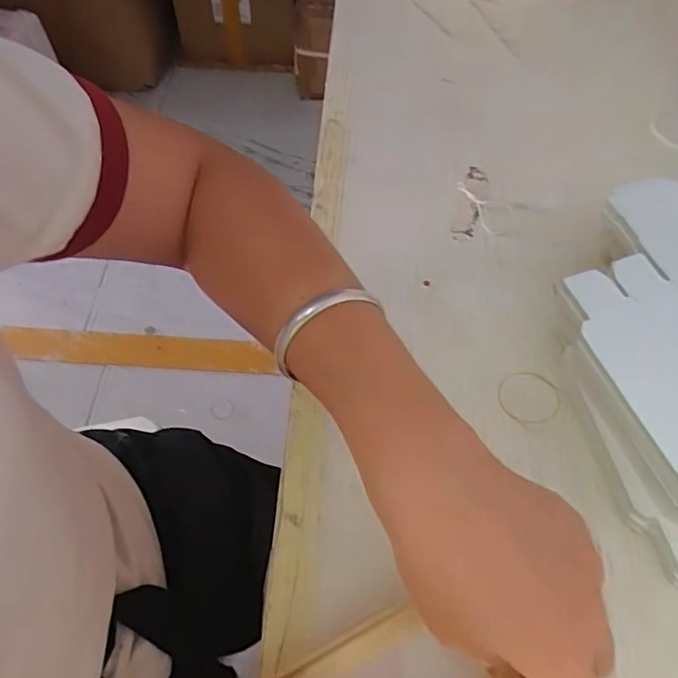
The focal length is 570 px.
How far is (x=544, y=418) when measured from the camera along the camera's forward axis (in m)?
0.327

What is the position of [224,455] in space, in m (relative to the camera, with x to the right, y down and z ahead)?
(-0.111, 0.114, 0.556)

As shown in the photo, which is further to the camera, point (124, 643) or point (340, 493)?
point (124, 643)

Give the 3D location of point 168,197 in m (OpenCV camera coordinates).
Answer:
(-0.084, -0.070, 0.282)

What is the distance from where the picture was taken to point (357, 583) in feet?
0.927

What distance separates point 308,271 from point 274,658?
0.183 metres

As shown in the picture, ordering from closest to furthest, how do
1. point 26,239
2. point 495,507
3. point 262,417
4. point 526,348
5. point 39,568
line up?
point 495,507
point 26,239
point 39,568
point 526,348
point 262,417

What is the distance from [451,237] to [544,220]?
65 mm

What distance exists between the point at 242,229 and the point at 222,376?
90.4 centimetres

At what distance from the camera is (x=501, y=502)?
206 mm

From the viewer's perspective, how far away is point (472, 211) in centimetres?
41.3

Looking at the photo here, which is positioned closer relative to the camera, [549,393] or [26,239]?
[26,239]

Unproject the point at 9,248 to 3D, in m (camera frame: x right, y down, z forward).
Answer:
(-0.135, -0.037, 0.234)

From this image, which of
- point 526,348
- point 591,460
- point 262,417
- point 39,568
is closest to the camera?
point 39,568

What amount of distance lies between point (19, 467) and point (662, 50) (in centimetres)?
67.6

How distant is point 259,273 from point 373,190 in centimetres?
18.1

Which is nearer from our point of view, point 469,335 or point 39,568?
point 39,568

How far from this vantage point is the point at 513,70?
53.0 centimetres

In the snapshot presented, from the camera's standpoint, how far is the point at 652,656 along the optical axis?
0.886ft

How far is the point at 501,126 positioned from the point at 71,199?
46.0cm

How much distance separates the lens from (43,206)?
0.757 ft

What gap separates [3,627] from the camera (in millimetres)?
245

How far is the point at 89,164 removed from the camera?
23.7 cm
